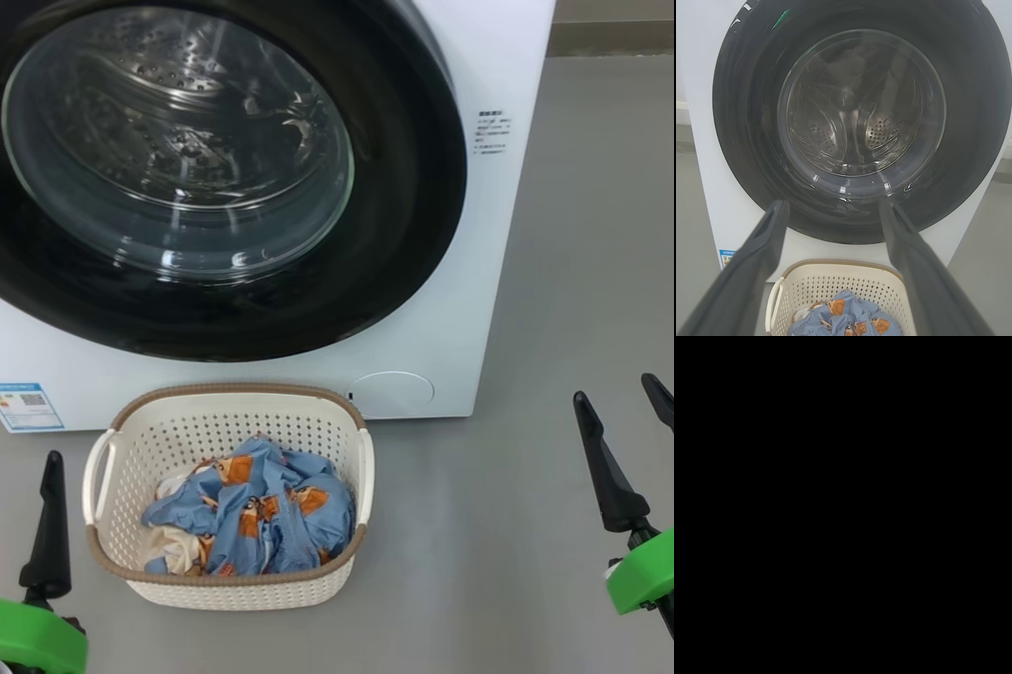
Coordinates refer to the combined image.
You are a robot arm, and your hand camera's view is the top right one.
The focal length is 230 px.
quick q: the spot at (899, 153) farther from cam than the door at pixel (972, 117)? yes
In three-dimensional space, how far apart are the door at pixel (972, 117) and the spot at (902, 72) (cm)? 13.5 cm
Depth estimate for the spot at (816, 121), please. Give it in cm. 43.5 cm
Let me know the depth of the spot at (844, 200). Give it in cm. 46.9 cm
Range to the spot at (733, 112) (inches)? 14.1 in
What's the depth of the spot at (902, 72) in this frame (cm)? 38.5 cm
